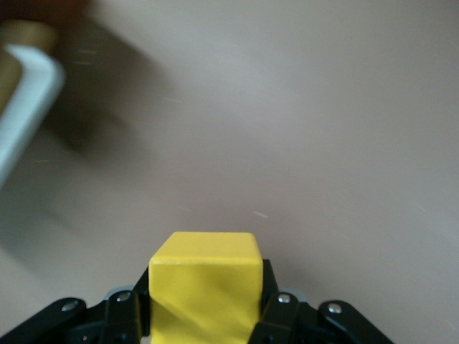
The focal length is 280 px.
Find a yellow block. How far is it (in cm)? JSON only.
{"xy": [206, 275], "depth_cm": 11.9}
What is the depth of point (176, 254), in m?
0.12
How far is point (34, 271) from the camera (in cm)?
41.6
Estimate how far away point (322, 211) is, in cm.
35.4
